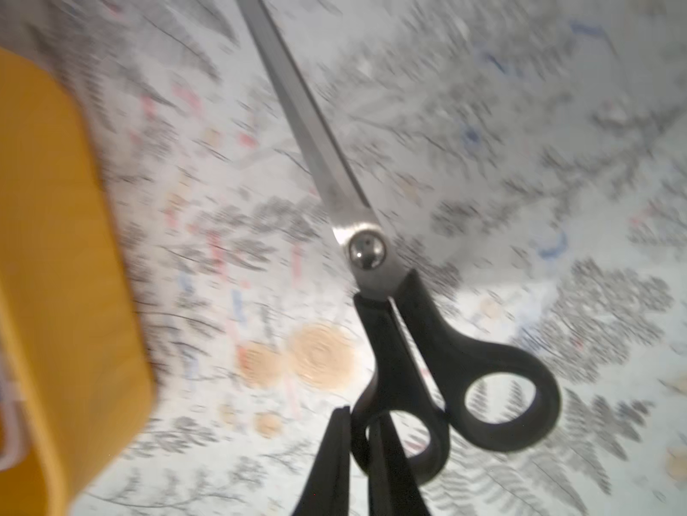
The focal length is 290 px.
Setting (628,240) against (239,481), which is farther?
(239,481)

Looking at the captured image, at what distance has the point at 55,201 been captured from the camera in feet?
0.481

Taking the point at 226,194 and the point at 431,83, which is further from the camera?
the point at 226,194

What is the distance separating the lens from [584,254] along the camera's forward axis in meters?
0.131

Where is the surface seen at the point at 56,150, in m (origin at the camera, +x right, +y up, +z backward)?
(-0.142, 0.049, -0.151)

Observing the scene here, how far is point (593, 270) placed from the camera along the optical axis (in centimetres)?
13.1

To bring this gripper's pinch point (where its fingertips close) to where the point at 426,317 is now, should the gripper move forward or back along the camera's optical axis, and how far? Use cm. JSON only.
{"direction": "back", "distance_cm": 1.8}

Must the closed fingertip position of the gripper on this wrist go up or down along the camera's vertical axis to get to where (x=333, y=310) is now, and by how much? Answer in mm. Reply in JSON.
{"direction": "up", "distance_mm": 23}

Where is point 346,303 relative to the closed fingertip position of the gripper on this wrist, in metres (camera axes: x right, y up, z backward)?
(-0.004, 0.027, -0.065)

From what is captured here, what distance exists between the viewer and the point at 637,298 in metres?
0.129

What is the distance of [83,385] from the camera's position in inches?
5.70

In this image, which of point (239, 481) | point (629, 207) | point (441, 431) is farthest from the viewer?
point (239, 481)

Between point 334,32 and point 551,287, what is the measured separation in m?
0.156

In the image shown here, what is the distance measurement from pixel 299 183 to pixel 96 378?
13.7cm

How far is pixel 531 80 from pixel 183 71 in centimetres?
17.2

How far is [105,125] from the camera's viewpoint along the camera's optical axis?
0.172 meters

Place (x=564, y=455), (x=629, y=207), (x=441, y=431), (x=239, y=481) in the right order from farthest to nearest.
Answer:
(x=239, y=481)
(x=564, y=455)
(x=629, y=207)
(x=441, y=431)

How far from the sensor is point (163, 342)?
0.625 feet

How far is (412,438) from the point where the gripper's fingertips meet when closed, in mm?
92

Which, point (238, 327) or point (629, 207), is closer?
point (629, 207)

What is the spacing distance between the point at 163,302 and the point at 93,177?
0.076m

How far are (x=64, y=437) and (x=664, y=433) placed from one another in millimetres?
284

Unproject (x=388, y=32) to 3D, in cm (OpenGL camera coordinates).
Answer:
(2.1, 9.7, -13.3)

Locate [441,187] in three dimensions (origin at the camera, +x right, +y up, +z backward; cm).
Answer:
(4.9, 3.2, -14.0)

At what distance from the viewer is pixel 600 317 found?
5.26 inches

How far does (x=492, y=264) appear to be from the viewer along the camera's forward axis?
0.140 m

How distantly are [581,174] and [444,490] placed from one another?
0.175m
